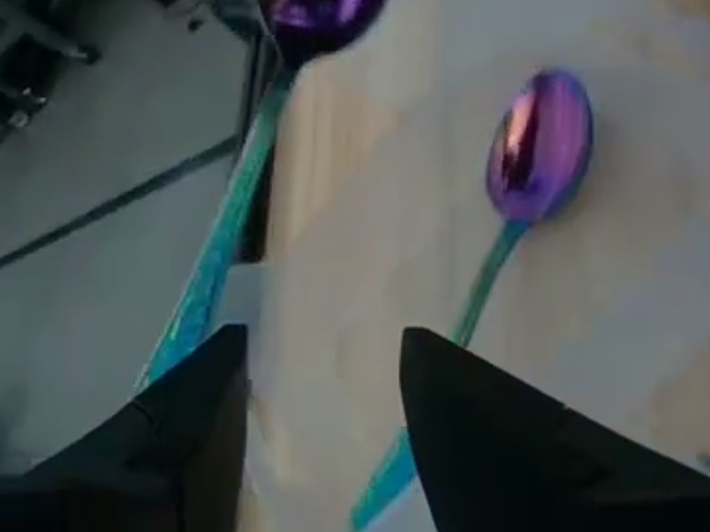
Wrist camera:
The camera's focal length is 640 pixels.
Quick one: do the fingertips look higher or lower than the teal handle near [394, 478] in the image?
Higher.

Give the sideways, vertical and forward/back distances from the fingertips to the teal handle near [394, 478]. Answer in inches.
Right: 1.2 inches; down: 3.9 inches; forward: 3.5 inches.

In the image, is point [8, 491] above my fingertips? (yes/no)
No.

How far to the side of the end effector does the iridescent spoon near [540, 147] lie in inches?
Right: 3.8 inches.

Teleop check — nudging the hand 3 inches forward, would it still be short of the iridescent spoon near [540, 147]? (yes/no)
Yes.

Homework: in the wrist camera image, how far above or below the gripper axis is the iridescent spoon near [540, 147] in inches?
Up: 0.3 inches.

